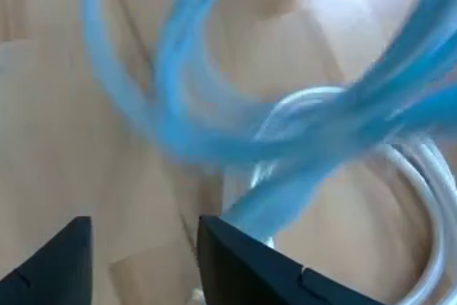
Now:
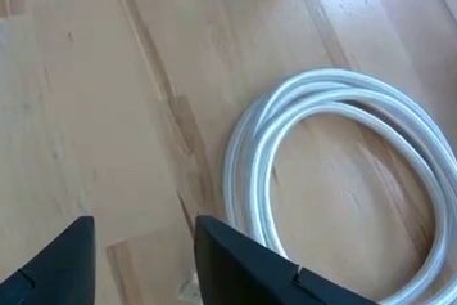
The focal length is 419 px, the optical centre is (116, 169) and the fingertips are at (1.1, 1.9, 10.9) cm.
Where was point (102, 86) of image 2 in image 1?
[102, 107]
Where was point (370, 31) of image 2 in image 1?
[366, 49]
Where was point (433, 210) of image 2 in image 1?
[430, 225]
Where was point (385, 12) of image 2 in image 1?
[380, 30]
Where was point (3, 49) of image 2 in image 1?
[6, 72]
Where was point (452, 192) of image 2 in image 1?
[449, 208]
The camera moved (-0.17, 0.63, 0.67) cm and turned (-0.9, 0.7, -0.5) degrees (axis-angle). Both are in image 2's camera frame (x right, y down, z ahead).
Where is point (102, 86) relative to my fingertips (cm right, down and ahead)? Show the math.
In image 1: (102, 107)
Lens distortion: small
Corrected for the turn = (102, 107) rotated by (0.9, -0.7, 0.5) degrees = (97, 100)
Parallax in y = 100 - 86 = 14 px
Pixels from centre = 100 - 169 = -69 px
Depth = (focal length × move down - pixels from centre × move ahead) / parallax = (419 × 0.63 - (-69) × 0.67) / 14 = (263.97 - (-46.23)) / 14 = 310.2 / 14 = 22.2 cm
Right of the camera = (x - centre x) × depth / focal length = (102 - 116) × 22.2 / 419 = -0.7 cm
Down from the camera = (y - centre y) × depth / focal length = (86 - 169) × 22.2 / 419 = -4.4 cm
From the fingertips = (right, down, depth) - fingertips = (-0.7, -4.4, 22.2) - (1.1, 1.9, 10.9) = (-1.8, -6.3, 11.3) cm
Between the fingers? no
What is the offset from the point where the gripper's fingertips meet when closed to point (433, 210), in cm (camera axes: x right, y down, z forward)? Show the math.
In image 1: (430, 225)
Lens distortion: small
Corrected for the turn = (430, 225) rotated by (0.9, -0.7, 0.5) degrees = (421, 221)
Parallax in x = 421 - 433 = -12 px
Pixels from centre = 421 - 116 = 305 px
Depth = (focal length × move right - pixels from centre × move ahead) / parallax = (419 × (-0.17) - 305 × 0.67) / (-12) = (-71.23 - 204.35) / (-12) = -275.58 / (-12) = 23.0 cm
Right of the camera ≈ 17.7 cm
Down from the camera ≈ 2.2 cm
From the fingertips = (right, down, depth) - fingertips = (17.7, 2.2, 23.0) - (1.1, 1.9, 10.9) = (16.6, 0.3, 12.1) cm
Between the fingers? no
